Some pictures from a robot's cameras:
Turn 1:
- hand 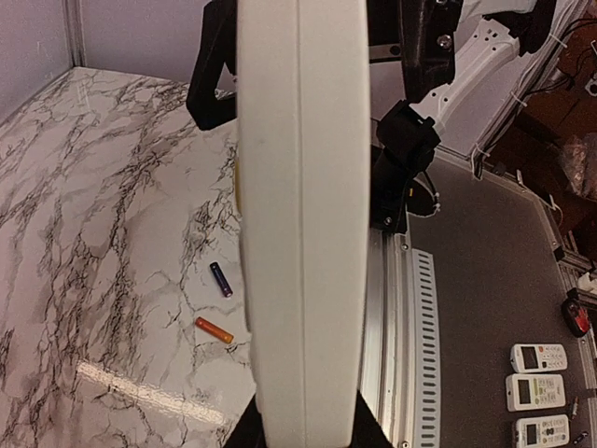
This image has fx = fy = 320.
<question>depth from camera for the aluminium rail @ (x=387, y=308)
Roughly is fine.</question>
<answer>Close to 39 centimetres.</answer>
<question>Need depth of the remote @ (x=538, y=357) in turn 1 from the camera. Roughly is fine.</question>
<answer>About 36 centimetres from the camera.</answer>
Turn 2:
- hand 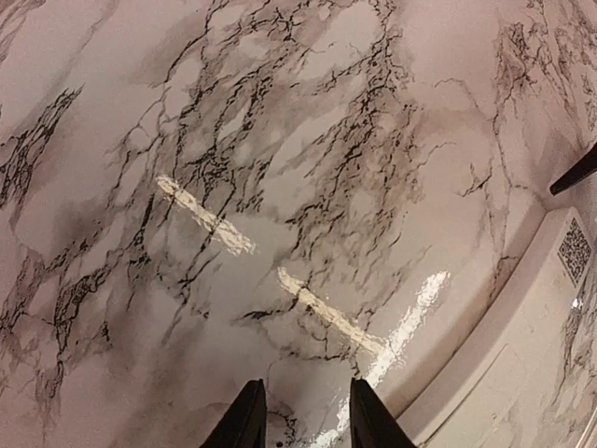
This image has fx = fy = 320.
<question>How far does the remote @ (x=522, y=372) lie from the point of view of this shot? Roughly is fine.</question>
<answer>I'd estimate 11 centimetres.</answer>
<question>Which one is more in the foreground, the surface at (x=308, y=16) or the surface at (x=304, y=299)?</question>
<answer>The surface at (x=304, y=299) is closer to the camera.</answer>
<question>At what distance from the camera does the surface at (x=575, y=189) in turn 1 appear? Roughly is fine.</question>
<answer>Around 131 centimetres.</answer>
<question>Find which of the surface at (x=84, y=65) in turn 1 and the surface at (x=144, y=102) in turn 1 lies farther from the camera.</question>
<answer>The surface at (x=84, y=65) in turn 1, by depth.</answer>
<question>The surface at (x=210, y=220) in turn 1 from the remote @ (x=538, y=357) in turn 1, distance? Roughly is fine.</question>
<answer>Approximately 53 centimetres.</answer>
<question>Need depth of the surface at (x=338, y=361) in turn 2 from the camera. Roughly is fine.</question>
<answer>Looks like 12 centimetres.</answer>
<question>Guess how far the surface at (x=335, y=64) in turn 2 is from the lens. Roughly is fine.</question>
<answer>It's roughly 14 centimetres from the lens.</answer>
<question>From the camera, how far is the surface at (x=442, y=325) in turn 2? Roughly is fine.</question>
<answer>Roughly 13 centimetres from the viewpoint.</answer>
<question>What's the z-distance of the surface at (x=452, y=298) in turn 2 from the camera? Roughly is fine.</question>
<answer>About 13 centimetres.</answer>
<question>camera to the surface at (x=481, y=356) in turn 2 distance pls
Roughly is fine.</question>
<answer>I'd say 11 centimetres.</answer>
